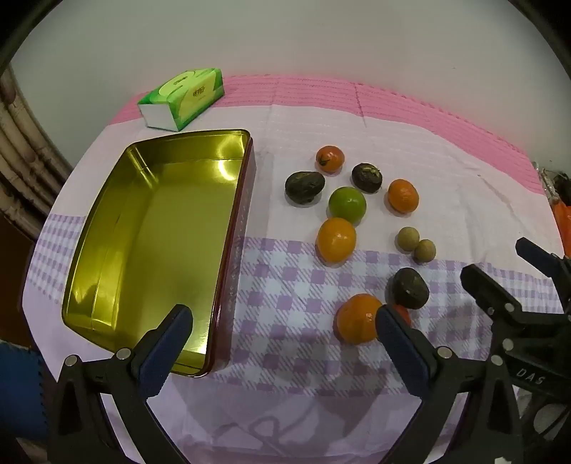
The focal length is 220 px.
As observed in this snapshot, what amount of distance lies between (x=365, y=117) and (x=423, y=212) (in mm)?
192

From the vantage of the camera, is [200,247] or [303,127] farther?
[303,127]

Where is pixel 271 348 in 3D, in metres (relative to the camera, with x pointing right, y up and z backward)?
(-0.011, -0.089, -0.167)

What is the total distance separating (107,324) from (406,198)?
0.346 meters

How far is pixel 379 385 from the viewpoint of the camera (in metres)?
0.149

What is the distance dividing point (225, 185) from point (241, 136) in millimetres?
59

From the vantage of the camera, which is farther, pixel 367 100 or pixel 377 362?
pixel 367 100

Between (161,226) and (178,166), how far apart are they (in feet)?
0.297

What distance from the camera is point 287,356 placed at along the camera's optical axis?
0.164m

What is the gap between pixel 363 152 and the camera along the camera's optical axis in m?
0.267

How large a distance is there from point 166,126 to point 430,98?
557 mm

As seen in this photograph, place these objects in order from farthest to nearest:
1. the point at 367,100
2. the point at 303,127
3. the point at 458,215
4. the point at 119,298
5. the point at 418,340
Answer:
the point at 367,100
the point at 303,127
the point at 458,215
the point at 119,298
the point at 418,340

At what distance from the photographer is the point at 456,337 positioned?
0.162m

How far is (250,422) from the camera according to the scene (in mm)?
138

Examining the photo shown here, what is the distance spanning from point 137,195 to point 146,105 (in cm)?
17.3

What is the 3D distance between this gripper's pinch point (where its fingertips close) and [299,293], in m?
0.060

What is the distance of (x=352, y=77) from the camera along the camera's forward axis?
35.8 cm

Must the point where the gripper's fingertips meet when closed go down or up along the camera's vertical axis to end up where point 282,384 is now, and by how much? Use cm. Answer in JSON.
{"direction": "down", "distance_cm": 8.3}

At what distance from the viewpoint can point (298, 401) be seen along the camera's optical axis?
14.7 cm

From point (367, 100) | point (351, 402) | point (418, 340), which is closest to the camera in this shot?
point (418, 340)

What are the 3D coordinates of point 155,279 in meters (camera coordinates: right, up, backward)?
(-0.129, -0.038, -0.191)

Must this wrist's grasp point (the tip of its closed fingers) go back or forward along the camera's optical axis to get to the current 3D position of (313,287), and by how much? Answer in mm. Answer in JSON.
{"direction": "forward", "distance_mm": 59}

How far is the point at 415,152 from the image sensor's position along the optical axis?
0.894ft

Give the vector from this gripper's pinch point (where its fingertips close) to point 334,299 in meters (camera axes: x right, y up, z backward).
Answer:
(0.044, -0.016, -0.055)

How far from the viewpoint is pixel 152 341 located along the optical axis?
0.225 ft

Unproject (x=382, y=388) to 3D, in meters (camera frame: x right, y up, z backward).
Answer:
(0.086, -0.130, -0.148)
